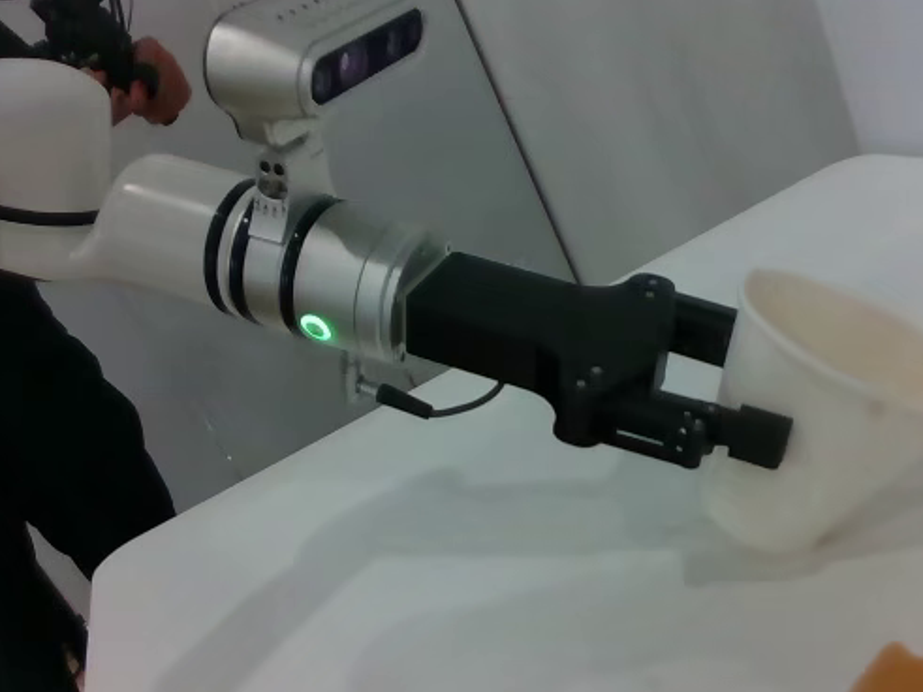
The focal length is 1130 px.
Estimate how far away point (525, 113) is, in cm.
191.4
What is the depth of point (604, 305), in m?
0.399
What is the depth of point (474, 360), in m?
0.402
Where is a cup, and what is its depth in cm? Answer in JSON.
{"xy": [794, 365], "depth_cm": 36.4}
